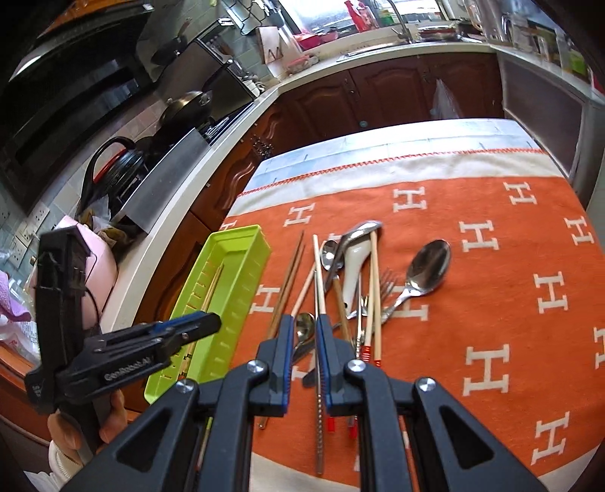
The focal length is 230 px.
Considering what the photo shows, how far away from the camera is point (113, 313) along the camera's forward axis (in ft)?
1.06

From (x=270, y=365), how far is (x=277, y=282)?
0.23 meters

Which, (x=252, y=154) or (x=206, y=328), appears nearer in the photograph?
(x=206, y=328)

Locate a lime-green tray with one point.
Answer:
[242, 231]

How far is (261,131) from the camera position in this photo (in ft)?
2.55

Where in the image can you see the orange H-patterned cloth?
(511,303)

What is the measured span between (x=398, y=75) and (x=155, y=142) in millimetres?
1070

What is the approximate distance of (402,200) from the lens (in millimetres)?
291

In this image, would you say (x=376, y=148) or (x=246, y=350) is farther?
(x=376, y=148)

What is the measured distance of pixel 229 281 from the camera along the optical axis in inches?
13.94

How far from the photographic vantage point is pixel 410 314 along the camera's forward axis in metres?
0.21

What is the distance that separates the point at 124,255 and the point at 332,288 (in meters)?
0.54

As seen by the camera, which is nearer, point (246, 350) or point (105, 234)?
point (246, 350)

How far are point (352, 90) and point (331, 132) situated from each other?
0.27m

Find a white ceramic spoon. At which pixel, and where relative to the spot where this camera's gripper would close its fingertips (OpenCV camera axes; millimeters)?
(354, 261), offset (56, -35, 127)

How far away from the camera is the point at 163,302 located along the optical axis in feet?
1.41

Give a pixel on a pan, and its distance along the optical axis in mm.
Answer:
(185, 106), 620 mm

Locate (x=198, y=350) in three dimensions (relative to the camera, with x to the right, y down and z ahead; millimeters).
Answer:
(-156, 133, 300)

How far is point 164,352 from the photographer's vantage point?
11.3cm

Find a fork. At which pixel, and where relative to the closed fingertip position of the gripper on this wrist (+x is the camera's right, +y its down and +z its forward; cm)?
(388, 280), offset (9.0, -1.5, 10.9)

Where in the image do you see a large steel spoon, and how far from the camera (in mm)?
(431,267), 204 mm

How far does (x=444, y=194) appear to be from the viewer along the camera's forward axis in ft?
0.86

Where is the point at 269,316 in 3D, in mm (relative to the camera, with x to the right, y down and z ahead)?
(-42, 70, 284)
